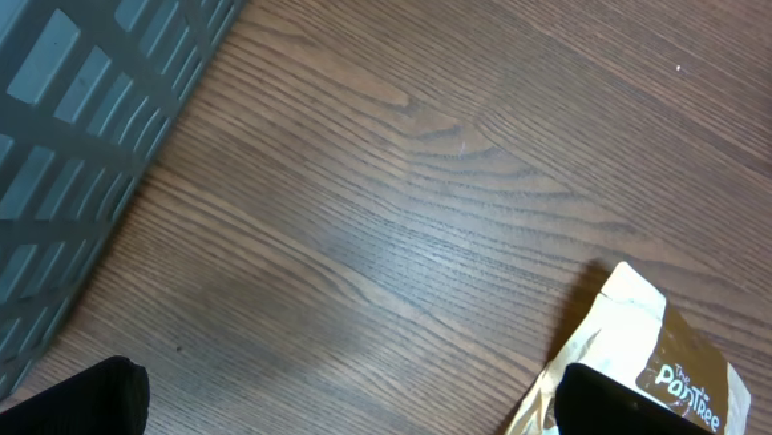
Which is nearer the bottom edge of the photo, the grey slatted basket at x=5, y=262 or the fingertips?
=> the fingertips
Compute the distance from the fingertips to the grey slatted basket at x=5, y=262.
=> 14.7 cm
